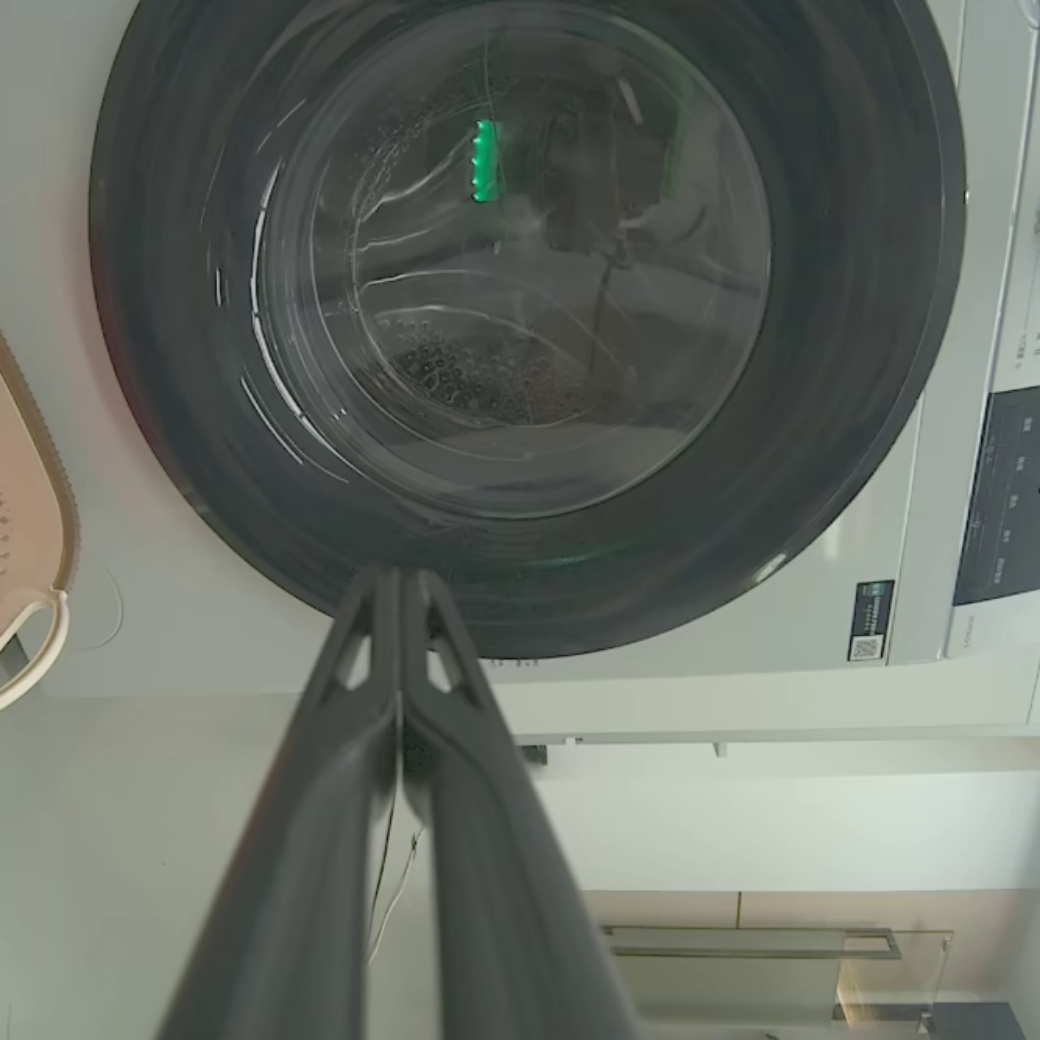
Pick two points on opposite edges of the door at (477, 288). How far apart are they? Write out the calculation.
True size ≈ 40.8 cm
Opposite edges: (94, 288), (953, 288)
Apparent size = 953 - 94 = 859 px
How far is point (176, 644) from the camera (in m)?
0.518
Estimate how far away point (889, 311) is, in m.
0.344
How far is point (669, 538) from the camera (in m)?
0.413
